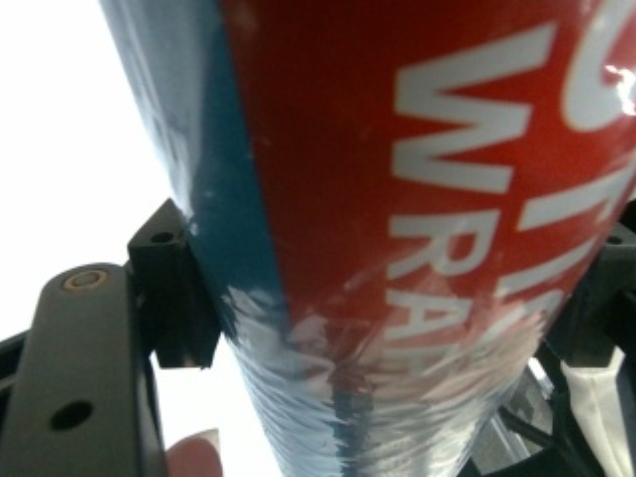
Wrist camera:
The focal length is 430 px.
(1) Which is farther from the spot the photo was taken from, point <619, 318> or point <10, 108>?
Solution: Point <10, 108>
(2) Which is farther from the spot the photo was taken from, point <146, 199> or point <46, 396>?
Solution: Point <146, 199>
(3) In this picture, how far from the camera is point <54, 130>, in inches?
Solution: 11.4 inches
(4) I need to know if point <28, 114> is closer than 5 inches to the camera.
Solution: No
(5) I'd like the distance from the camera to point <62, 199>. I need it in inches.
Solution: 10.9 inches
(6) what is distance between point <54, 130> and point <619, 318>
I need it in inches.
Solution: 12.7 inches
